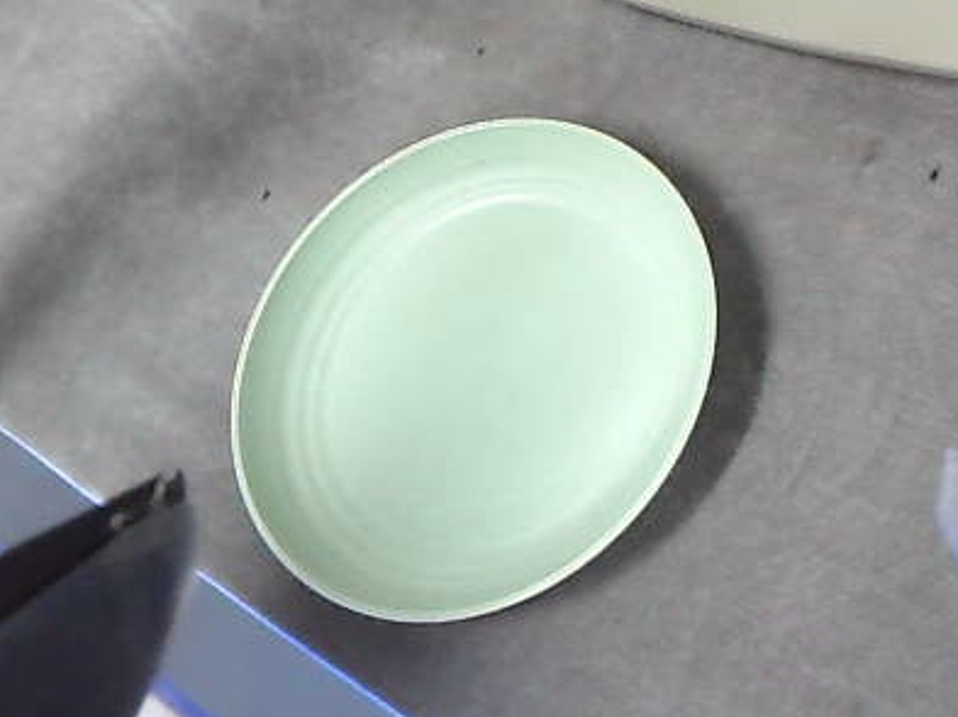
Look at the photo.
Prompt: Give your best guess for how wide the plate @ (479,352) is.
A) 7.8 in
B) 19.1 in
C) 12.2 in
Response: A

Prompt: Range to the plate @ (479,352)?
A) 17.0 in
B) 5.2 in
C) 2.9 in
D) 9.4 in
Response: A

